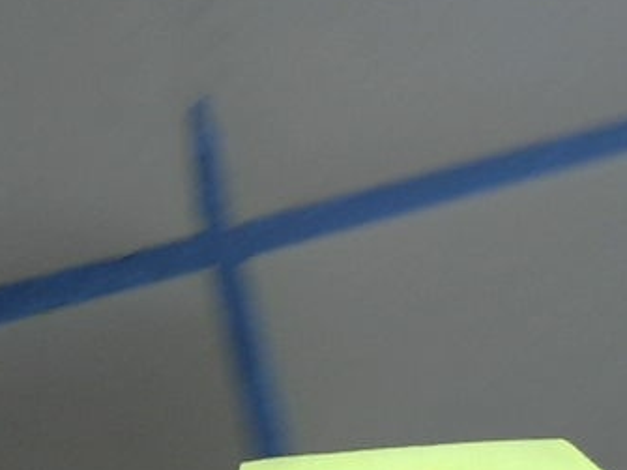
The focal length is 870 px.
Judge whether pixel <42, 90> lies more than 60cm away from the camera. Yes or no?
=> No.
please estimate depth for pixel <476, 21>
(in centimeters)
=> Roughly 24.3cm from the viewpoint.
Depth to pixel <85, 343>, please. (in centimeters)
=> I'd estimate 22.7cm.
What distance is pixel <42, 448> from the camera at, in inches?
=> It's roughly 8.8in from the lens.
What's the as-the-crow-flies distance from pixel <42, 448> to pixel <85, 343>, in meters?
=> Looks like 0.028m.
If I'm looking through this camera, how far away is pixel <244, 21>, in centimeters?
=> Close to 23.6cm.
